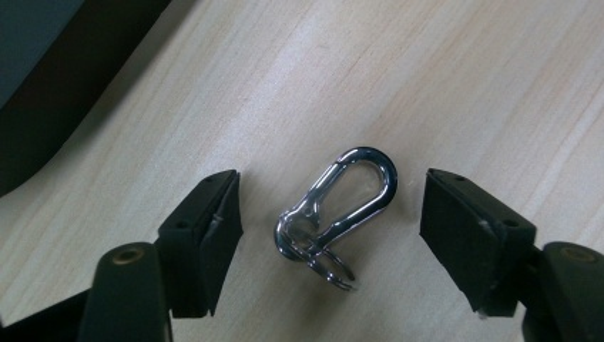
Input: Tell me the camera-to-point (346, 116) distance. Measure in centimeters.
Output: approx. 11 cm
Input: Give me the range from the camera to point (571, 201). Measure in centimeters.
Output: approx. 11 cm
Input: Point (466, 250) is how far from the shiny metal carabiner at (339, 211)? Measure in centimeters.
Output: approx. 5 cm
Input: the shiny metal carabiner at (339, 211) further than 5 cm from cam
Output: yes
